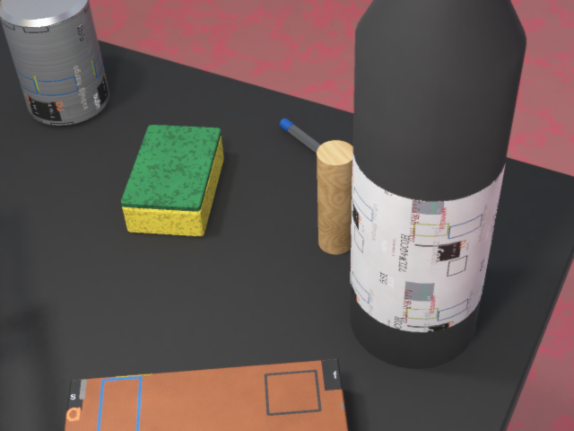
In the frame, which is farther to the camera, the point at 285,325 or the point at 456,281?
the point at 285,325

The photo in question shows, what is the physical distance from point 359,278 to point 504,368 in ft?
0.389

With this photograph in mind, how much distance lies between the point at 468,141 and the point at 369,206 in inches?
3.08

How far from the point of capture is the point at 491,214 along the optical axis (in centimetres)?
51.6

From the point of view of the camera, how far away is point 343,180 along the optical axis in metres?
0.618

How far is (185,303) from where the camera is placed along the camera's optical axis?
642 mm

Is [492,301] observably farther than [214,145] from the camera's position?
No

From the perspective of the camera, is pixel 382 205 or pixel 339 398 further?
pixel 339 398

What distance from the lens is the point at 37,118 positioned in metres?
0.791

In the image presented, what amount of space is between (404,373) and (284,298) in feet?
0.344

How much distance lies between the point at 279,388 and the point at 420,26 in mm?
241

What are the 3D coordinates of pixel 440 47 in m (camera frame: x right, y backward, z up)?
(0.074, -0.425, 0.080)

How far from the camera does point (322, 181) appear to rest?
624mm

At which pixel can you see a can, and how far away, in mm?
(56, 58), 738 mm

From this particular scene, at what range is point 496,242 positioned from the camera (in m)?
0.672

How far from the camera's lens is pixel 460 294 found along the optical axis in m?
0.549

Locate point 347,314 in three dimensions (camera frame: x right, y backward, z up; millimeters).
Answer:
(43, -629, -70)

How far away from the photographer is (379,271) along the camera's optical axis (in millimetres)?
541
